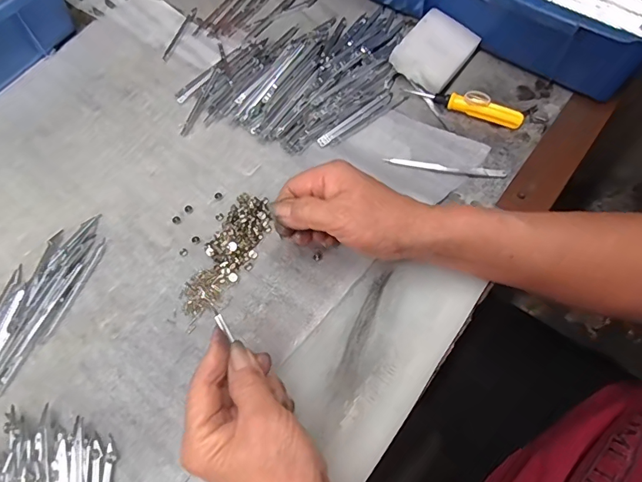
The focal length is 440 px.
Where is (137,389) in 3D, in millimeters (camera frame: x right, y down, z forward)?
(-136, 110, 327)

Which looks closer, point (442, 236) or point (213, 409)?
point (213, 409)

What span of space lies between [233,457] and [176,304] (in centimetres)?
15.6

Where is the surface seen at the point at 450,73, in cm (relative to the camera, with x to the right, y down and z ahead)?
(12.2, -15.8, 41.7)

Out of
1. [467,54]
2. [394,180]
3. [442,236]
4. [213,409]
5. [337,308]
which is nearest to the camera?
[213,409]

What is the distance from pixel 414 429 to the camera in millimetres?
529

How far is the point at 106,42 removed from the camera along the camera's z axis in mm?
484

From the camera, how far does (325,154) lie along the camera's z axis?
0.407 m

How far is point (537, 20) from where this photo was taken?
377 mm

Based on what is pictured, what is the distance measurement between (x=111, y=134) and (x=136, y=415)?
0.266 meters

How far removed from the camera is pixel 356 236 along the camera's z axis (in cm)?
28.7

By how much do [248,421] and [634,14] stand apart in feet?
1.441

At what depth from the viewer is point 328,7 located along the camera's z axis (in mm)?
501

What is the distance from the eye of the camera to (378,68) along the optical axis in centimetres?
44.0

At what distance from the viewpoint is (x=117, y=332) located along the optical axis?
0.348m

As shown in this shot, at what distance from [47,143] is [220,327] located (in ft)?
0.958

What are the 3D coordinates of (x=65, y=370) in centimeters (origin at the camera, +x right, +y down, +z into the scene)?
(-19.4, 9.9, 33.6)

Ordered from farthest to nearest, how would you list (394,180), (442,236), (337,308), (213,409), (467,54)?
(467,54) → (394,180) → (337,308) → (442,236) → (213,409)

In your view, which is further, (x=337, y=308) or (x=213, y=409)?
(x=337, y=308)

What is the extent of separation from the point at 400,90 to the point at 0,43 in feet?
1.280

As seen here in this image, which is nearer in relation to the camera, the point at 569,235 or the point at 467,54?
the point at 569,235

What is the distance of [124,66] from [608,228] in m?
0.469

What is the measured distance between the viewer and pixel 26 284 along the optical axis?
14.08 inches
